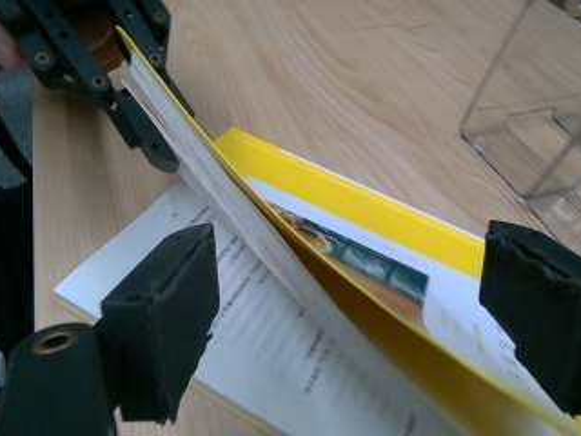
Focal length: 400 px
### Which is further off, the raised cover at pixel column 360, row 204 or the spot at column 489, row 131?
spot at column 489, row 131

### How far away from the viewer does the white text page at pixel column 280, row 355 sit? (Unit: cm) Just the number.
19.0

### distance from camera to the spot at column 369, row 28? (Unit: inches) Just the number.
16.0

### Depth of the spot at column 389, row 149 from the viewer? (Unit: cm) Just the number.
29.0

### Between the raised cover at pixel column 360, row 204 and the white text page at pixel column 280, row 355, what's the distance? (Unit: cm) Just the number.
11.0

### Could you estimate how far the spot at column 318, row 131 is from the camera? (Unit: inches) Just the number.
11.7

